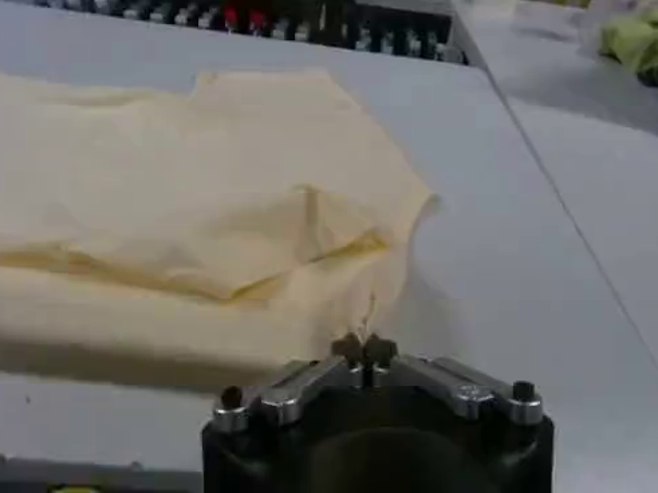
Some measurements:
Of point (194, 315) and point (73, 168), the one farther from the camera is point (73, 168).
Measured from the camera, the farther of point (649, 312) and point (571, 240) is point (571, 240).
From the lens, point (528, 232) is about 36.0 centimetres away.
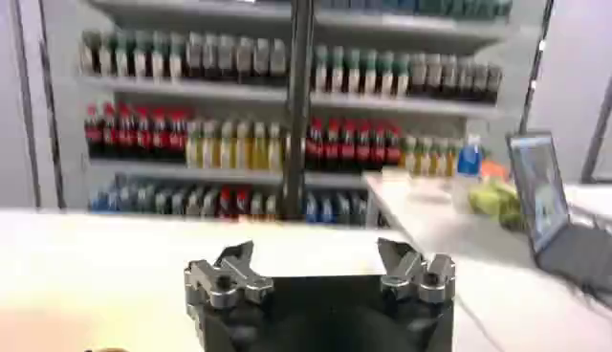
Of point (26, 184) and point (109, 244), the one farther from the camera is point (26, 184).
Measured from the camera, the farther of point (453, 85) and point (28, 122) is point (28, 122).
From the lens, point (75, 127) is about 133.4 centimetres away.
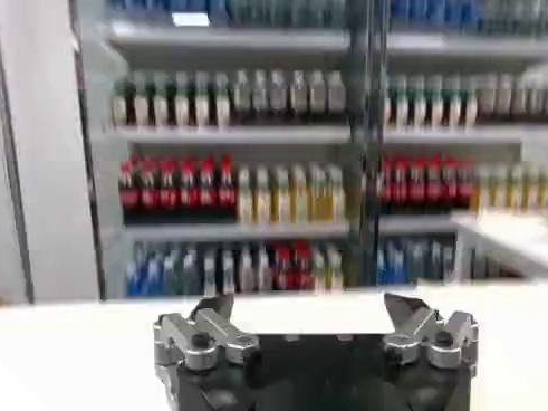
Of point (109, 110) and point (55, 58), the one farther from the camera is point (55, 58).
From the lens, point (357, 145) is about 132.8 centimetres away.
